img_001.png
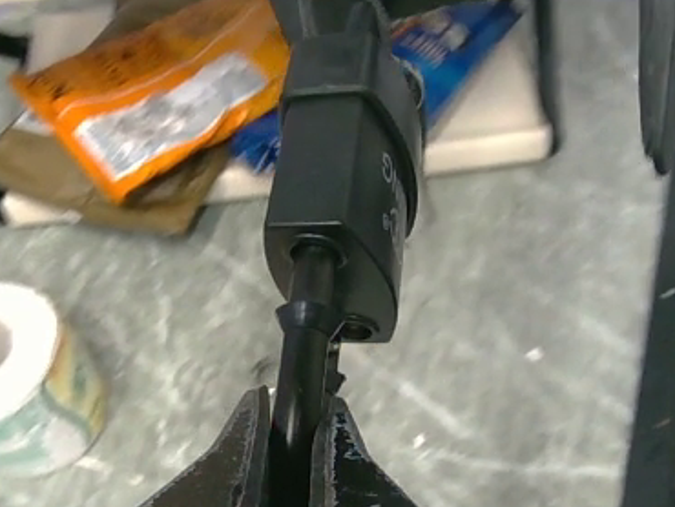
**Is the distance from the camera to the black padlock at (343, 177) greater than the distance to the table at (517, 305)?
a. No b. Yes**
a

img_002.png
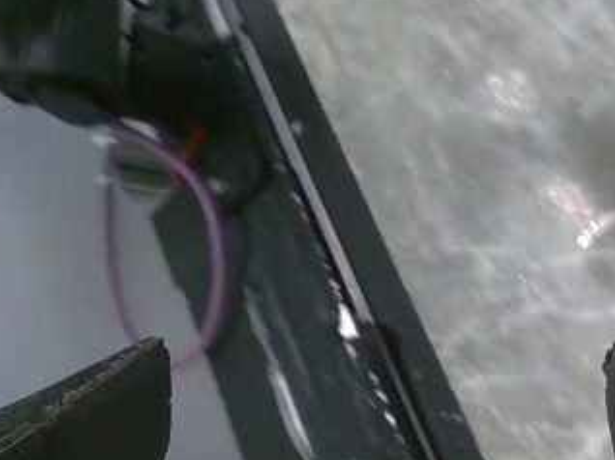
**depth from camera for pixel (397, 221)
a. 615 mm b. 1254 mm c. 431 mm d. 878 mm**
c

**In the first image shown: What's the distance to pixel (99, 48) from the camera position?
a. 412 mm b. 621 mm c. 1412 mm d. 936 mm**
b

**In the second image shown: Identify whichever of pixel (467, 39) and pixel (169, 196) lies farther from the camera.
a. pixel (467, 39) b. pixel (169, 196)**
b

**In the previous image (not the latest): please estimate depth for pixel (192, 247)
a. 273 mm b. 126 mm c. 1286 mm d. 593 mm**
d

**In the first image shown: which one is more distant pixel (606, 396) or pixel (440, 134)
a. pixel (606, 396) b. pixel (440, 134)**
b

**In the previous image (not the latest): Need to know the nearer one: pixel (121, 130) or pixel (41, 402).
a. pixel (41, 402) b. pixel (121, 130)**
a

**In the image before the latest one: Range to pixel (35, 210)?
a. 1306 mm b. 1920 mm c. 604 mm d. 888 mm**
c

